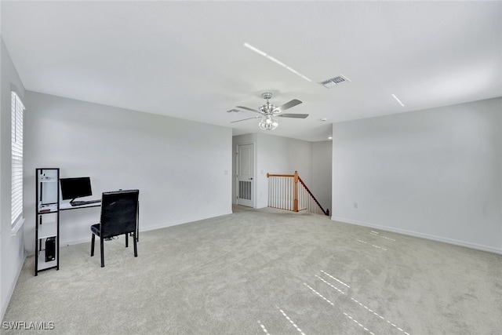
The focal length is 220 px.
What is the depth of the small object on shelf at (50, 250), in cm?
285.4
